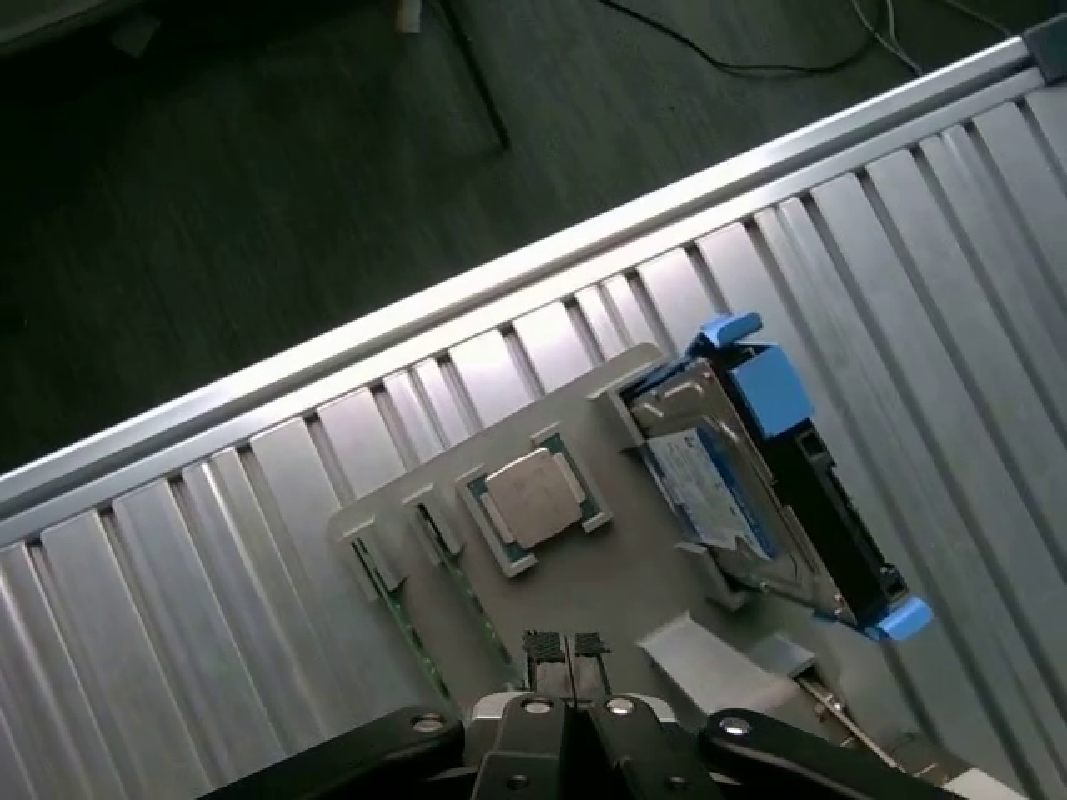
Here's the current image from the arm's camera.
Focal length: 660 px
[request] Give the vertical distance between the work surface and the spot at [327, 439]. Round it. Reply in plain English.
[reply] It's 0.00 meters up.
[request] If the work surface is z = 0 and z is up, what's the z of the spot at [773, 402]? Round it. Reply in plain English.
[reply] Its height is 0.16 meters.
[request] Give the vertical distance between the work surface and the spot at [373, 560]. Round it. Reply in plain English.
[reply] It's 0.03 meters up.
